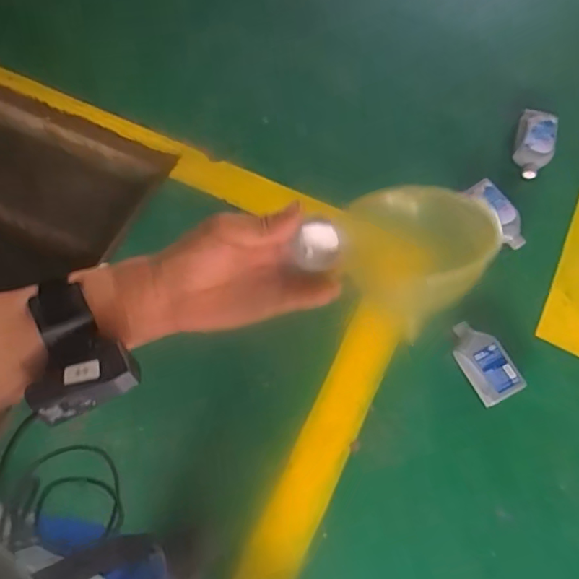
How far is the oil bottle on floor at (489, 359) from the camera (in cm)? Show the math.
Opposite edges: (459, 323), (507, 398)
Physical size ≈ 22.9 cm
Size in pixels = √((507 − 459)² + (398 − 323)²) = 89 px
Focal length ≈ 540 px
Depth = focal length × physical size / size in pixels = 540 × 22.9 / 89 = 138.9 cm
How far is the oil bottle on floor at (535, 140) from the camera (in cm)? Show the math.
Opposite edges: (541, 110), (527, 179)
Physical size ≈ 21.0 cm
Size in pixels = √((541 − 527)² + (179 − 110)²) = 70 px
Depth = focal length × physical size / size in pixels = 540 × 21.0 / 70 = 162.0 cm
